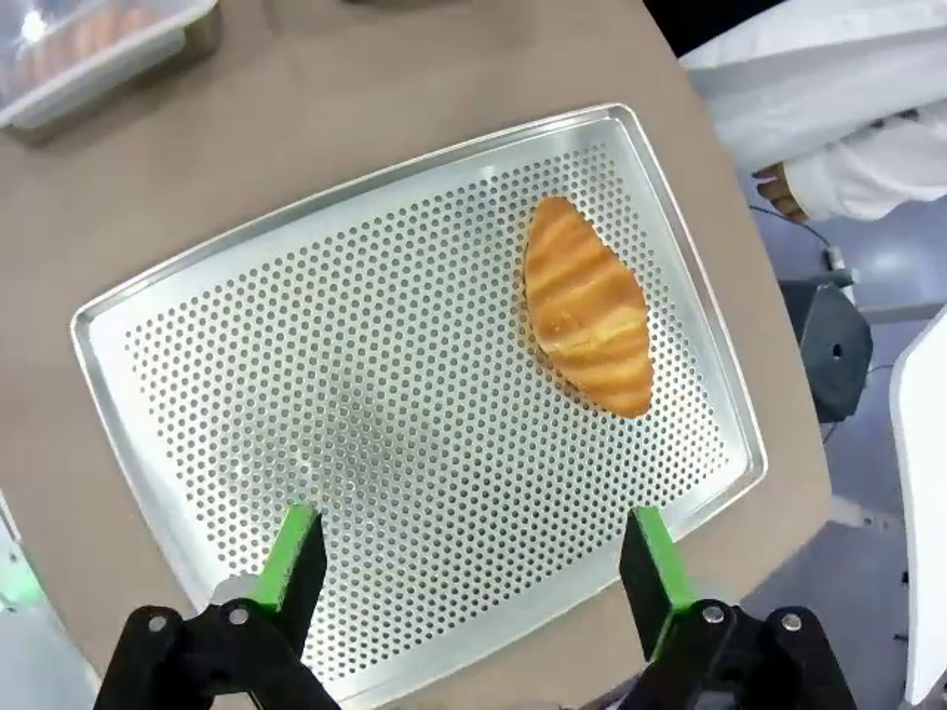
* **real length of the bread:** 12 cm
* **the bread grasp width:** 7 cm
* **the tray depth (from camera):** 30 cm
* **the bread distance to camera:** 30 cm
